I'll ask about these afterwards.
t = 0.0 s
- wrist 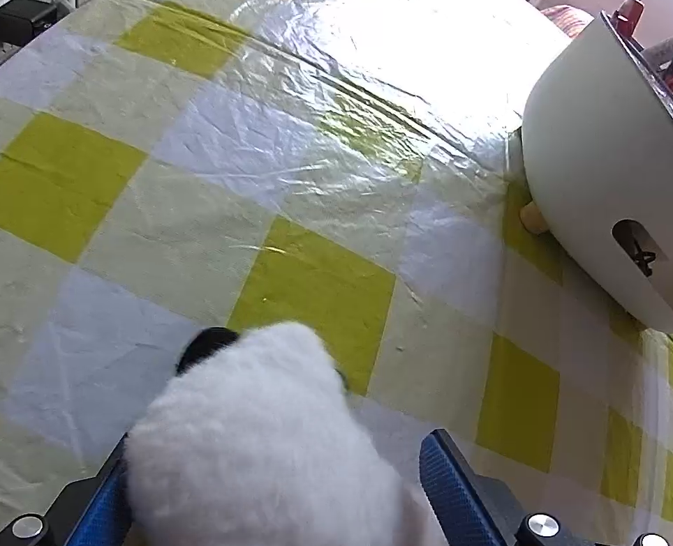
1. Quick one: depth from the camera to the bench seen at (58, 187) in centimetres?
The bench seen at (58, 187) is at a depth of 13.3 centimetres.
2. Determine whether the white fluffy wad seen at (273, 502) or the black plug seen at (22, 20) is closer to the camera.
Weighing the white fluffy wad seen at (273, 502) against the black plug seen at (22, 20) for camera distance, the nearer is the white fluffy wad.
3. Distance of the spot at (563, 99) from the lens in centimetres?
The scene depth at the spot at (563, 99) is 19.8 centimetres.
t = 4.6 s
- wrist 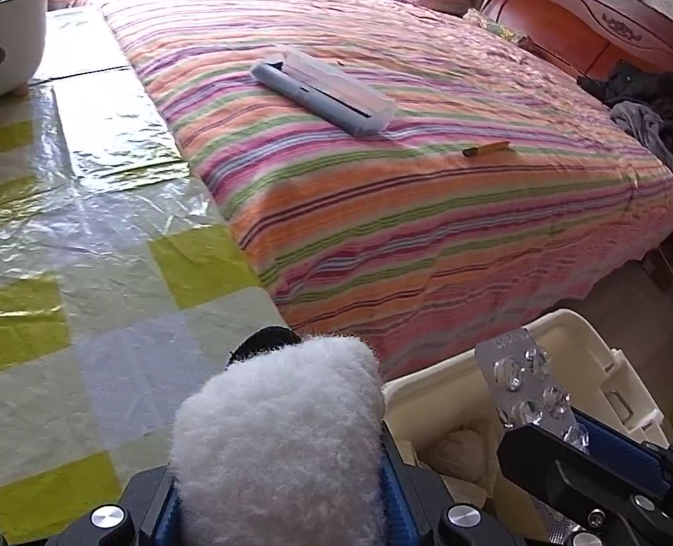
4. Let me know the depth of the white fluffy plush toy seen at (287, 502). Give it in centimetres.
In camera coordinates, the white fluffy plush toy seen at (287, 502) has a depth of 7.6 centimetres.
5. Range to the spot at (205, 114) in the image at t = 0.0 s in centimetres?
The distance from the camera to the spot at (205, 114) in the image at t = 0.0 s is 17.5 centimetres.
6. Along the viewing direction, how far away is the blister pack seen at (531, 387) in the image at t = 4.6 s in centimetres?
Looking through the camera, the blister pack seen at (531, 387) in the image at t = 4.6 s is about 12.6 centimetres away.
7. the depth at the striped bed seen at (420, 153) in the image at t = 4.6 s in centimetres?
The scene depth at the striped bed seen at (420, 153) in the image at t = 4.6 s is 39.9 centimetres.
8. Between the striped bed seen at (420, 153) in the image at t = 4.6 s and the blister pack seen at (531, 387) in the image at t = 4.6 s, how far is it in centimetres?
In the real scene, the blister pack seen at (531, 387) in the image at t = 4.6 s and the striped bed seen at (420, 153) in the image at t = 4.6 s are separated by 31.2 centimetres, point to point.
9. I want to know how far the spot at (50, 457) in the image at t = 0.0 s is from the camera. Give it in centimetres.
The range from the camera to the spot at (50, 457) in the image at t = 0.0 s is 9.8 centimetres.
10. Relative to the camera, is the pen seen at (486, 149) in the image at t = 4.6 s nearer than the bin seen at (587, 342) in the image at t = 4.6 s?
No
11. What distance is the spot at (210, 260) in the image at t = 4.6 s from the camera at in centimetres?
The distance from the camera to the spot at (210, 260) in the image at t = 4.6 s is 23.0 centimetres.
